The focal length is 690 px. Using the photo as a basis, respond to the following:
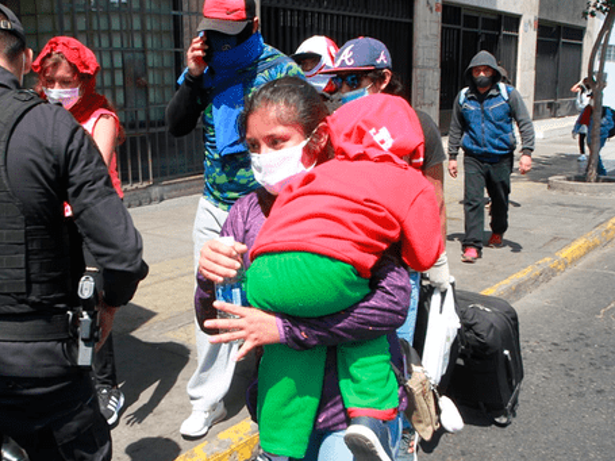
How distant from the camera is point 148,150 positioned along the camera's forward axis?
888 centimetres

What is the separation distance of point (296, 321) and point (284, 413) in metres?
0.28

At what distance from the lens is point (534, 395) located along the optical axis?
411cm

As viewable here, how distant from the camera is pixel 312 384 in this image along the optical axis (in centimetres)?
194

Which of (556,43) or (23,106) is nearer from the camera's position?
(23,106)

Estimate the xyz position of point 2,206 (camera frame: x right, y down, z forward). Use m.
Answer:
(-0.83, -0.07, 1.82)

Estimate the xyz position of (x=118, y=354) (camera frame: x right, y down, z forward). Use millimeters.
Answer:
(-1165, 767, 4154)

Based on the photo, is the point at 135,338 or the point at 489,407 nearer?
the point at 489,407

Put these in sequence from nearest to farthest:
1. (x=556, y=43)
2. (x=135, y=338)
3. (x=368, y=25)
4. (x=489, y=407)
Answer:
(x=489, y=407) < (x=135, y=338) < (x=368, y=25) < (x=556, y=43)

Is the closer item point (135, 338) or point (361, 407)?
point (361, 407)

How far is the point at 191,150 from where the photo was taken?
9703 mm

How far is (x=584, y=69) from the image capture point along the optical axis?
27349 mm

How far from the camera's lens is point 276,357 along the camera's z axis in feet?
6.48

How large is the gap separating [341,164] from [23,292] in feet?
3.13

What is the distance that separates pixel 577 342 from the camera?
4974mm

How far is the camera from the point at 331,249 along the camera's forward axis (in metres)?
1.78

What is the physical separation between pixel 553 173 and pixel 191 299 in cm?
975

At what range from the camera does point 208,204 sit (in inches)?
132

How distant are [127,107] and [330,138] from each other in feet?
22.9

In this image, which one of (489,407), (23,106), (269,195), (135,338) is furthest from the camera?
(135,338)

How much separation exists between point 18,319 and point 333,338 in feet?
2.89

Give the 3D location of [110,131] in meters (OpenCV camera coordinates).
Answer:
(-0.93, -0.47, 3.19)

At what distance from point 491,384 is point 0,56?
2777mm
